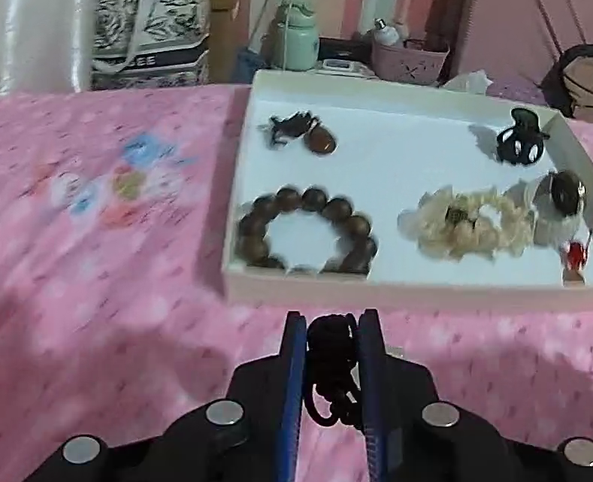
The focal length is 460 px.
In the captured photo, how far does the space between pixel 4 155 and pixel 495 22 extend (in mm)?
1097

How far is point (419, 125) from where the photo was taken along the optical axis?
446 mm

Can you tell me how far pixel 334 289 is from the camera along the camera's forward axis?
0.281 m

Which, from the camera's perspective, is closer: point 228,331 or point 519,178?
point 228,331

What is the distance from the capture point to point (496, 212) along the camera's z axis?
0.348 meters

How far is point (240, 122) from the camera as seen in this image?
16.58 inches

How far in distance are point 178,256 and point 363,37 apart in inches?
41.42

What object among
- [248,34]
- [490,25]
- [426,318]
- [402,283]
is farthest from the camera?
[248,34]

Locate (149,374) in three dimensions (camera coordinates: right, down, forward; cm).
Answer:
(-8.6, 7.8, 25.3)

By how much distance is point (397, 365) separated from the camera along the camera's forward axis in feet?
0.317

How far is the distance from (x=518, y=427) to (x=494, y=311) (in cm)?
8.7

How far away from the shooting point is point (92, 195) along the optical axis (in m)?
0.320

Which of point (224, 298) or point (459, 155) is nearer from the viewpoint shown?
point (224, 298)

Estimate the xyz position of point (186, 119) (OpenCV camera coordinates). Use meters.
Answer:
(-0.100, -0.108, 0.401)

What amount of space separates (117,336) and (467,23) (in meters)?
1.079

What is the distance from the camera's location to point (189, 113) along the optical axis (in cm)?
40.7

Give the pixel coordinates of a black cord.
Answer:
(331, 372)

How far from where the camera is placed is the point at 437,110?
0.450m

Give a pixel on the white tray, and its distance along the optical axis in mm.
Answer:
(435, 293), 284 mm

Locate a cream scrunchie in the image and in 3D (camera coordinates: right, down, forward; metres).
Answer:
[469, 225], at (0.124, -0.010, 0.320)

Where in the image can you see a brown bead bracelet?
[304, 233]
